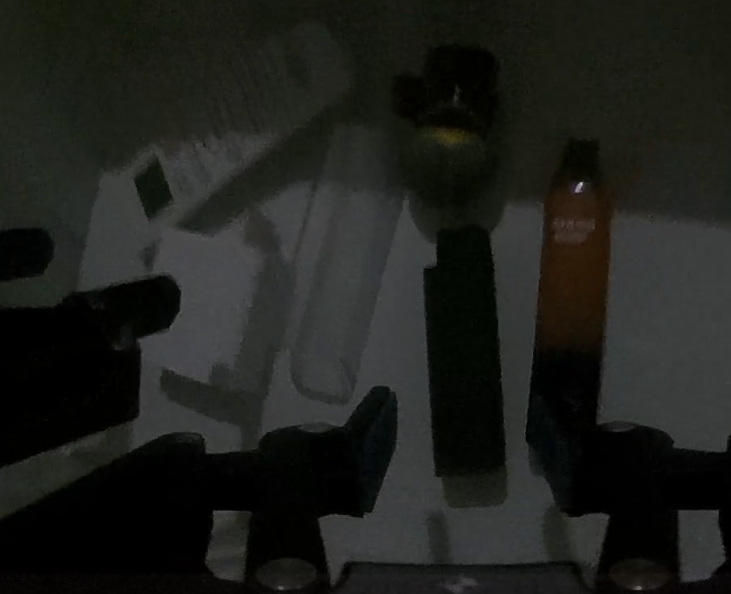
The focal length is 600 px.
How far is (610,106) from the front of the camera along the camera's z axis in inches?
8.22

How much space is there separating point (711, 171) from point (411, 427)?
15.1 cm

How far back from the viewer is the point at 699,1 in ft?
0.604

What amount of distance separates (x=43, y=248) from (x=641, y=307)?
23.3 centimetres

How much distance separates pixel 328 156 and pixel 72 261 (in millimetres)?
157

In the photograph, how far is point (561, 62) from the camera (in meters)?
0.217

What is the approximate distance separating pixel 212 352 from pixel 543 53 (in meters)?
0.181

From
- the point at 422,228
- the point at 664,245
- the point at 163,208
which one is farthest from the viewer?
the point at 163,208

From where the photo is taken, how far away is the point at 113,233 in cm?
28.6

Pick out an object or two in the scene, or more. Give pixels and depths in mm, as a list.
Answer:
- black bar [463,354]: 209 mm

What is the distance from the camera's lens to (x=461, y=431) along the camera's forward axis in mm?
207

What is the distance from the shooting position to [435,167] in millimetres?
225

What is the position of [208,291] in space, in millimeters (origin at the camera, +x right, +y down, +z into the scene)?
(-66, -2, 246)

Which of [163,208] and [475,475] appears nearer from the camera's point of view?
[475,475]

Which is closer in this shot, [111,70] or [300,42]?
[300,42]

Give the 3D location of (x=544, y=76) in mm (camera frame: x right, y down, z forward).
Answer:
(69, -87, 219)

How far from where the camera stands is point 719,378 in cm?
18.9

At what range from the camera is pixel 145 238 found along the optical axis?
0.276 metres
